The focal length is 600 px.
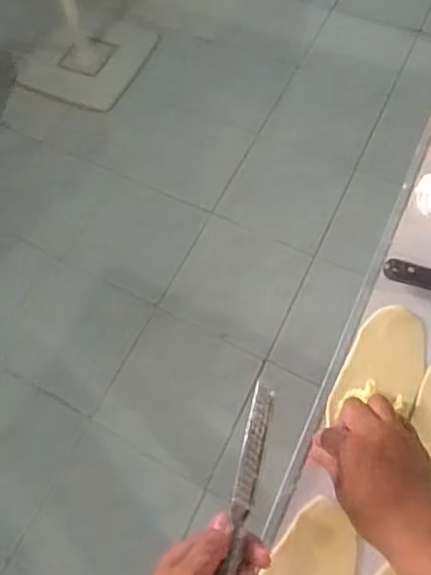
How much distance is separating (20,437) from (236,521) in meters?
1.08

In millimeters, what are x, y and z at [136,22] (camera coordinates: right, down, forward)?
(-280, -941, 1960)

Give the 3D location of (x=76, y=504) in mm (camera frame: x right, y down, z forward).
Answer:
(-313, 461, 1462)

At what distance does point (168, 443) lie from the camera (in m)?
1.50

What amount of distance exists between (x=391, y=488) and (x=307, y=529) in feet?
0.38

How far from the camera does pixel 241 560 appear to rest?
0.53 m

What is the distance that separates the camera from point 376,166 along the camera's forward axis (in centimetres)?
170.8

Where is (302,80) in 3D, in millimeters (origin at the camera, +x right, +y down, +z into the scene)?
(280, -668, 1816)

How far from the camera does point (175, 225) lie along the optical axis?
5.554 feet

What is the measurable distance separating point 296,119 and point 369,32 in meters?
0.42

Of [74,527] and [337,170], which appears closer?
[74,527]

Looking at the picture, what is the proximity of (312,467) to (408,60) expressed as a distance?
5.464 feet

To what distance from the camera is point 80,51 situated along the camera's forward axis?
6.467 ft

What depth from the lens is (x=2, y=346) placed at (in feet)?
5.13

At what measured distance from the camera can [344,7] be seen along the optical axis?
197.3cm

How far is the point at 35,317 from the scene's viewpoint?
159.0 centimetres

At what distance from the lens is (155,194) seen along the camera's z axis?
1743mm

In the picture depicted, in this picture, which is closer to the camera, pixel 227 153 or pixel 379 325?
pixel 379 325

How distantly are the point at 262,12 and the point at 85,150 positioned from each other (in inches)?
31.06

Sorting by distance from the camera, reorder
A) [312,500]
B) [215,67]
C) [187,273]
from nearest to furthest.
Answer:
[312,500] < [187,273] < [215,67]

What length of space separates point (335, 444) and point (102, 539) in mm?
1029

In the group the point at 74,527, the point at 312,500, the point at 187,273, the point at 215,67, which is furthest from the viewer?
the point at 215,67
